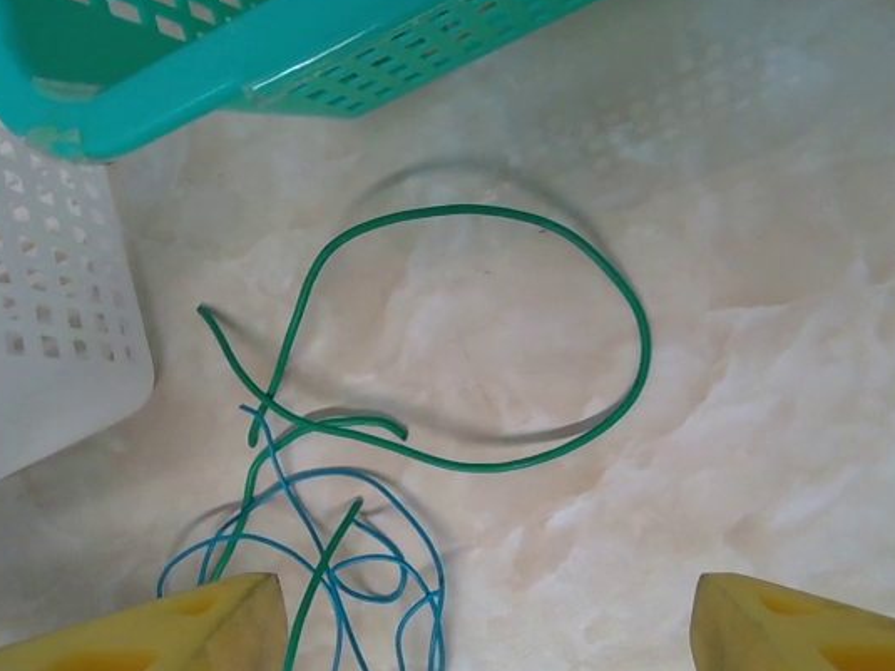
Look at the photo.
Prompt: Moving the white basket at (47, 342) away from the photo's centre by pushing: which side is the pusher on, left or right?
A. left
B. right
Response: B

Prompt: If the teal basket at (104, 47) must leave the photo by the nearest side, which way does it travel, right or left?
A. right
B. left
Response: B

